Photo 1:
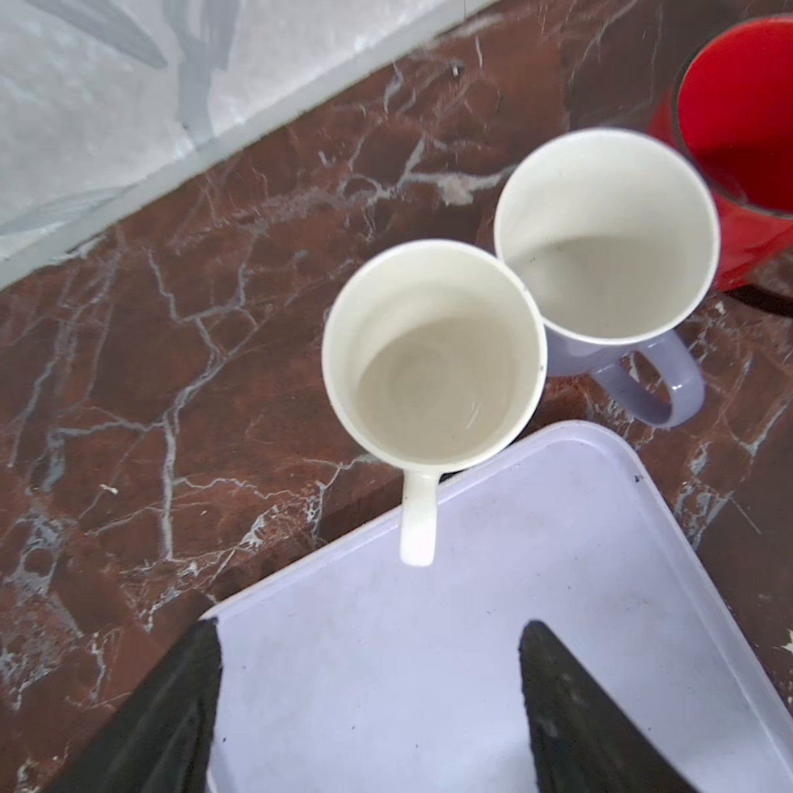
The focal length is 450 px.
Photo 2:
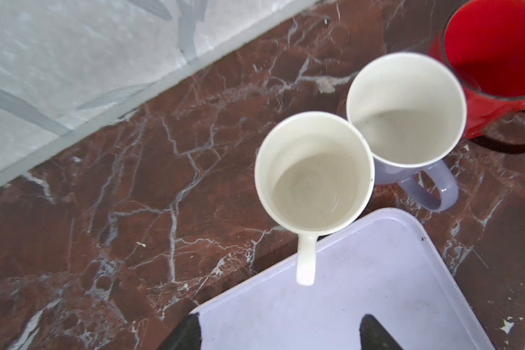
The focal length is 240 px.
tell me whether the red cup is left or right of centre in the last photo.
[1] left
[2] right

2

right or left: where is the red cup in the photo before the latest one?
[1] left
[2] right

2

